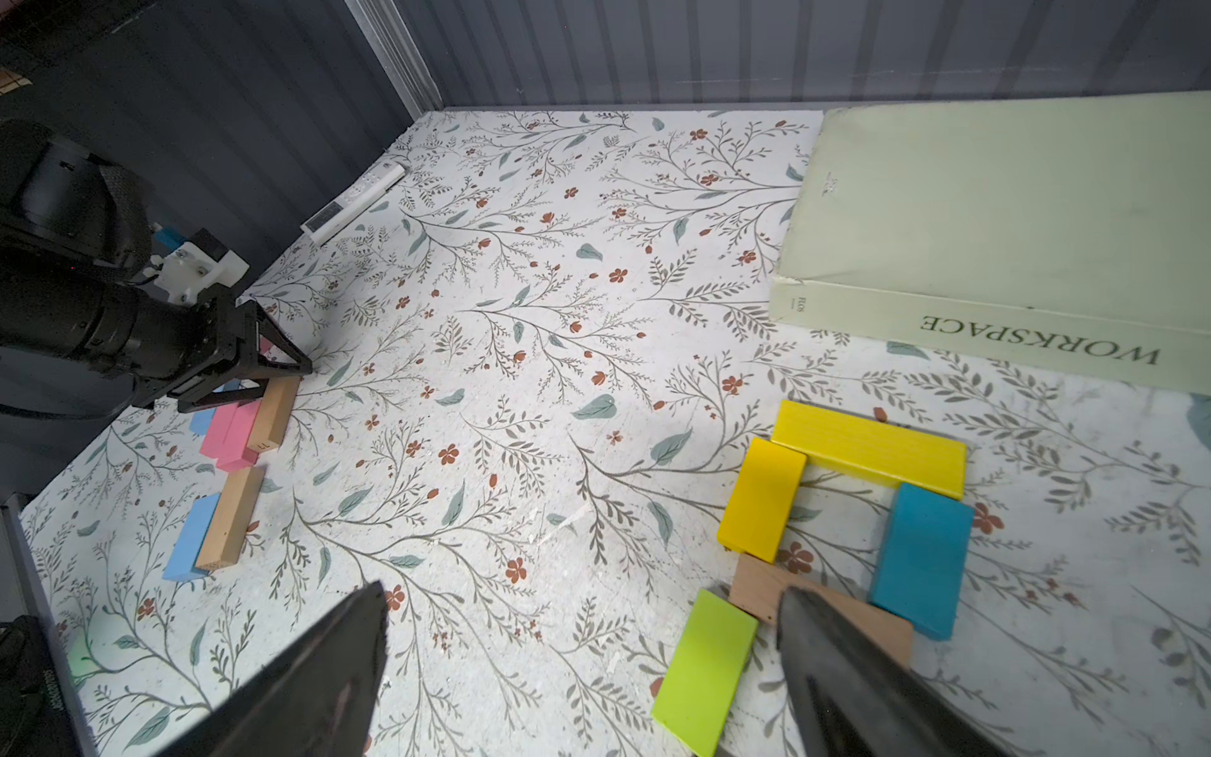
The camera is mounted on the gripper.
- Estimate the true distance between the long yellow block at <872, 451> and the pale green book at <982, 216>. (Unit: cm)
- roughly 15.5 cm
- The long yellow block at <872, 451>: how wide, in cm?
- Around 3.1 cm, I'd say.
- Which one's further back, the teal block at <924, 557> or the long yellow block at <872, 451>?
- Looks like the long yellow block.
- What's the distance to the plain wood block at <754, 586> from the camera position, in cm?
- It's roughly 21.4 cm from the lens.
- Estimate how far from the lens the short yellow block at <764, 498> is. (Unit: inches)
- 9.2 in from the camera.
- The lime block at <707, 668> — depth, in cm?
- The camera is 20.2 cm from the lime block at <707, 668>.
